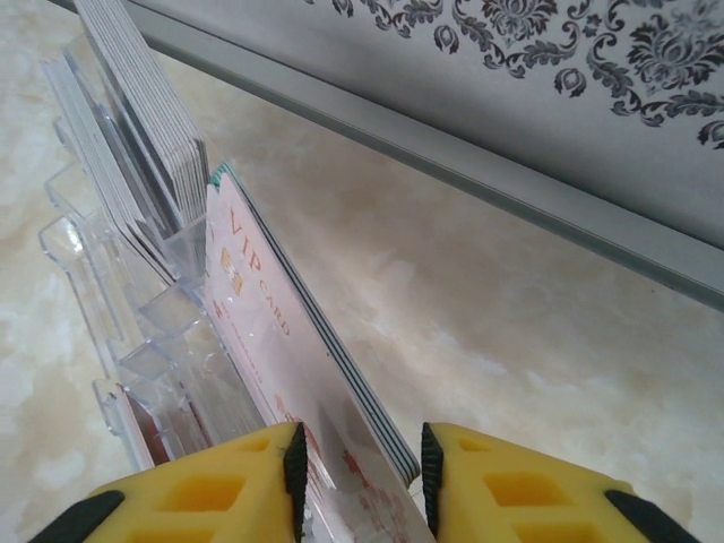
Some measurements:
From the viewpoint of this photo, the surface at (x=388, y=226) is 0.224m away.
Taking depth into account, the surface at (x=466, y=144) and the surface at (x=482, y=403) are 0.138m apart.
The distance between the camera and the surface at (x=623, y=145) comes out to 0.196m.
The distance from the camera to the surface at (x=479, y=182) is 0.231m.
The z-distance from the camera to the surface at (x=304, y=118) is 0.263m.
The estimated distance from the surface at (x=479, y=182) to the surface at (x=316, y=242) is 0.090m.
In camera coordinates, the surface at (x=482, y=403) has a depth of 0.189m.
